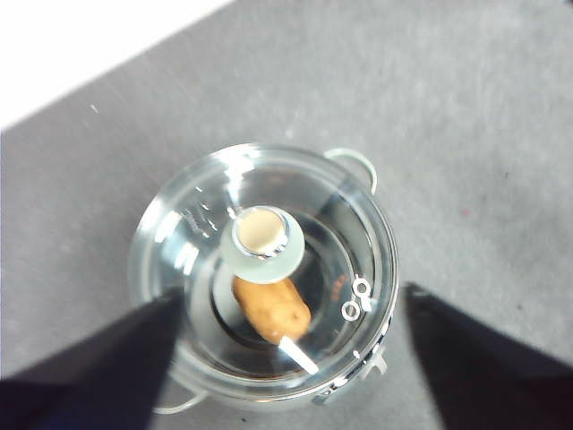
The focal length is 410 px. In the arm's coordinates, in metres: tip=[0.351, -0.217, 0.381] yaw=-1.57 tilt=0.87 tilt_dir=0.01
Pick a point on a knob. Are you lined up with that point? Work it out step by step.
Knob: pixel (260, 242)
Going straight down, the gripper lands at: (299, 395)
Gap right in the picture ~ -0.030 m
Gap up in the picture ~ 0.105 m
Picture right, in the arm's axes = (cos(yaw), sin(yaw)) = (cos(-1.57), sin(-1.57)) = (0.001, -1.000)
Picture up, in the arm's axes = (-sin(yaw), cos(yaw)) = (1.000, 0.001)
Move = gap right * picture right + gap up * picture up = -0.030 * (0.001, -1.000) + 0.105 * (1.000, 0.001) = (0.105, 0.030) m
Goal = tip + move = (0.351, -0.217) + (0.105, 0.030) = (0.456, -0.187) m
Distance to move = sqrt(0.105**2 + 0.030**2) = 0.109 m
Lined up (within 0.02 m)? 0.109 >= 0.02, so no
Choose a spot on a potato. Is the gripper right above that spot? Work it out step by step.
Potato: pixel (270, 309)
Going straight down, the gripper lands at: (299, 395)
Gap right in the picture ~ -0.027 m
Gap up in the picture ~ 0.079 m
Picture right, in the arm's axes = (cos(yaw), sin(yaw)) = (cos(-1.57), sin(-1.57)) = (0.001, -1.000)
Picture up, in the arm's axes = (-sin(yaw), cos(yaw)) = (1.000, 0.001)
Move = gap right * picture right + gap up * picture up = -0.027 * (0.001, -1.000) + 0.079 * (1.000, 0.001) = (0.079, 0.027) m
Goal = tip + move = (0.351, -0.217) + (0.079, 0.027) = (0.430, -0.190) m
Distance to move = sqrt(0.079**2 + 0.027**2) = 0.083 m
Lined up (within 0.02 m)? 0.083 >= 0.02, so no
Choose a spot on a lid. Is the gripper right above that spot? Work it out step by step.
Lid: pixel (269, 269)
Going straight down, the gripper lands at: (299, 395)
Gap right in the picture ~ -0.024 m
Gap up in the picture ~ 0.089 m
Picture right, in the arm's axes = (cos(yaw), sin(yaw)) = (cos(-1.57), sin(-1.57)) = (0.001, -1.000)
Picture up, in the arm's axes = (-sin(yaw), cos(yaw)) = (1.000, 0.001)
Move = gap right * picture right + gap up * picture up = -0.024 * (0.001, -1.000) + 0.089 * (1.000, 0.001) = (0.089, 0.024) m
Goal = tip + move = (0.351, -0.217) + (0.089, 0.024) = (0.440, -0.193) m
Distance to move = sqrt(0.089**2 + 0.024**2) = 0.092 m
Lined up (within 0.02 m)? 0.092 >= 0.02, so no
